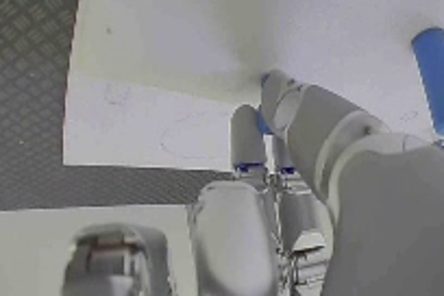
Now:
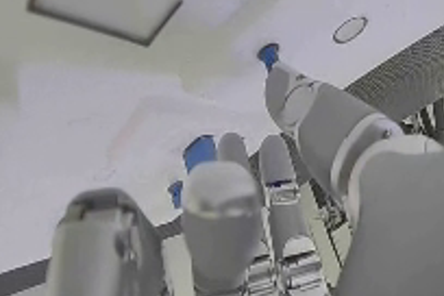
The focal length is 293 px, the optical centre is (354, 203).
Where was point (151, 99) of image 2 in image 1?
out of view
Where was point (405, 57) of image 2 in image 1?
out of view
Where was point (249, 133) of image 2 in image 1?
out of view
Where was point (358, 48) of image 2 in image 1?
out of view
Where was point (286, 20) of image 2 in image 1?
out of view
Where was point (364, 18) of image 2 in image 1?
out of view
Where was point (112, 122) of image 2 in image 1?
out of view
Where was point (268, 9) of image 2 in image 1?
out of view
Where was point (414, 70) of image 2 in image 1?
out of view
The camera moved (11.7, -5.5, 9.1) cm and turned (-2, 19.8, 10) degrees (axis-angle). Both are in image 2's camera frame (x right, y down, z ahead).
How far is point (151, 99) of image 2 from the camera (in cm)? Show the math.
Same point in image 1: out of view, so can't triangulate
Depth by eye ≈ 12.3 cm
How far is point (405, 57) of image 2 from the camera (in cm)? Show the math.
Same point in image 1: out of view, so can't triangulate
Depth by eye ≈ 28.5 cm
